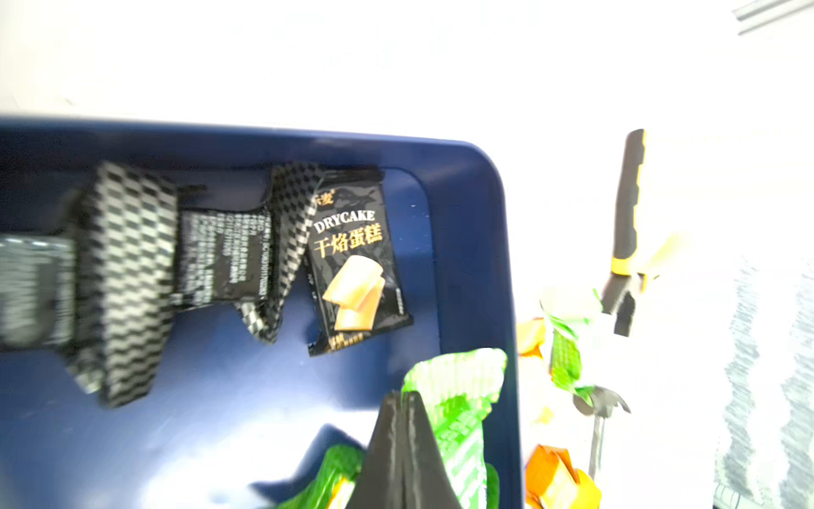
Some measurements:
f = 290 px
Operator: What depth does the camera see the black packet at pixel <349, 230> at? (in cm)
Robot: I'd say 12.2 cm.
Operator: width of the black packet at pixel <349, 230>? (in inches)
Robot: Looks like 1.5 in.
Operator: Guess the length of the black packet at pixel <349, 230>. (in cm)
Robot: That's around 7.0 cm.
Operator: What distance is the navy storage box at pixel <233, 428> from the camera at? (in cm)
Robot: About 11.8 cm.
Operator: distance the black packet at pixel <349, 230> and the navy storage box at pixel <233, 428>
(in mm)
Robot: Straight line: 91 mm.
